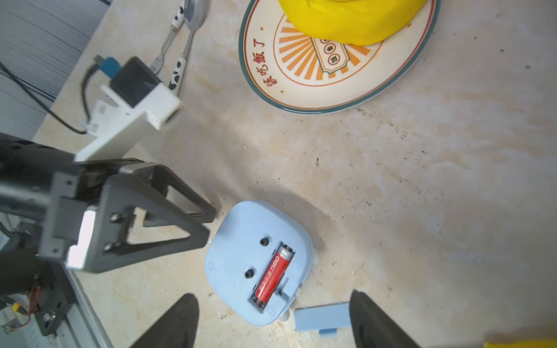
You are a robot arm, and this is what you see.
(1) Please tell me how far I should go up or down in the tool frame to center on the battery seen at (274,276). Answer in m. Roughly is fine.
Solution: 0.05 meters down
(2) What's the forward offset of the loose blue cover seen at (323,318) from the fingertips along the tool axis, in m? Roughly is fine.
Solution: 0.05 meters
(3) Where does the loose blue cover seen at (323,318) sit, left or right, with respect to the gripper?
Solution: right
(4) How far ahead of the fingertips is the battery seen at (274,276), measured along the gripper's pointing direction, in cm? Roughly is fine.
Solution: 5 centimeters
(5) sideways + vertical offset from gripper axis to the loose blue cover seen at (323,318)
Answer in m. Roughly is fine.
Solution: 0.04 meters to the right, 0.10 meters down
